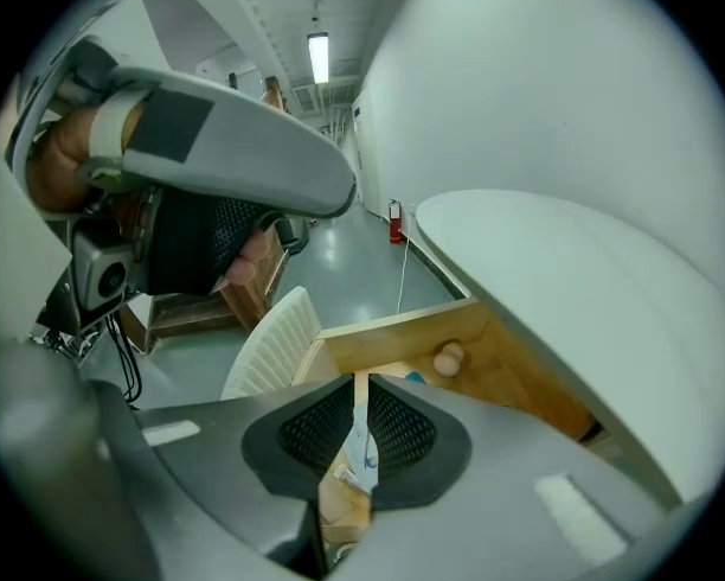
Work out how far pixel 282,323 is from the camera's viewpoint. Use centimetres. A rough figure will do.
16 cm

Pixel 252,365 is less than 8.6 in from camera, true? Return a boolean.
true

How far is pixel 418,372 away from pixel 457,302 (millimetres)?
126 mm

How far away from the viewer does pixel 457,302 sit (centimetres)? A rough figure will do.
24 cm

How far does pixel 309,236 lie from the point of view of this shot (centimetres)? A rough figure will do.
254 cm

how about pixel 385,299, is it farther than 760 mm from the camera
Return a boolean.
true

